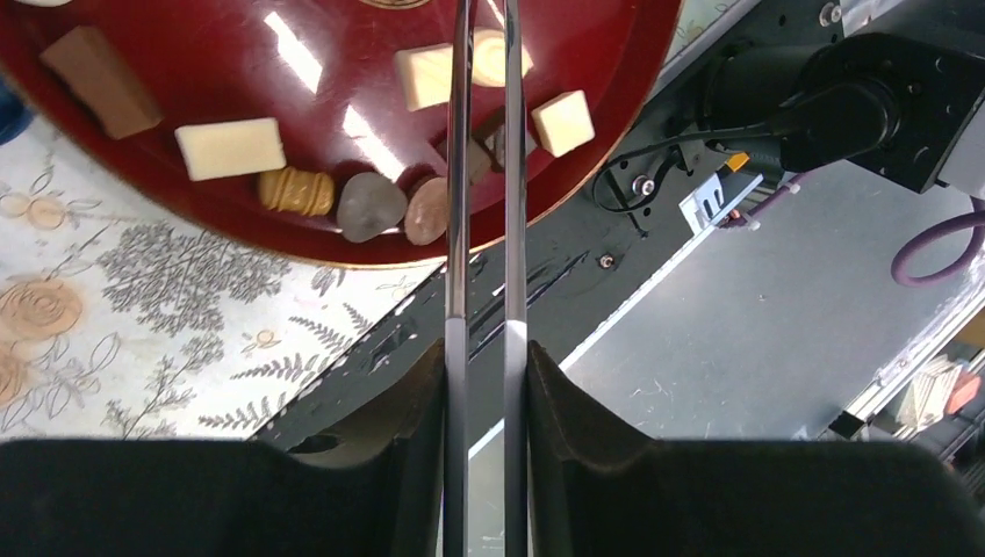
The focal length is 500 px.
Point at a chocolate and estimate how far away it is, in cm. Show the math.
Pixel: (84, 58)
Endpoints: (84, 102), (126, 64)
Apparent size = sqrt((126 - 84)^2 + (102 - 64)^2) = 57 px
Physical size ≈ 2.1 cm
Depth = focal length * physical size / apparent size = 500 * 2.1 / 57 = 18.4 cm
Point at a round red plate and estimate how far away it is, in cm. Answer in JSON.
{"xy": [258, 58], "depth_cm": 20.7}
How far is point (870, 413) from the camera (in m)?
0.641
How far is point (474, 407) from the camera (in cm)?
33.6
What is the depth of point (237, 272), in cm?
24.0
